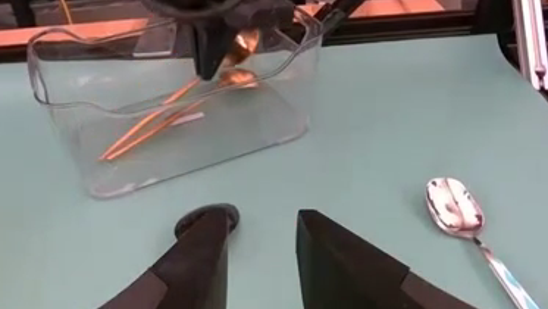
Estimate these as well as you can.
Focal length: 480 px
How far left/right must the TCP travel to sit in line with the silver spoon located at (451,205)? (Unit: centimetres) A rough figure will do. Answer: 17 centimetres right
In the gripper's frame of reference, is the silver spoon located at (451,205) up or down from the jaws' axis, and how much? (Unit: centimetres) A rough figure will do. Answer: 11 centimetres down
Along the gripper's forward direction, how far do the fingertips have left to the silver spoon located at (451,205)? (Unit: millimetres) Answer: 227 millimetres
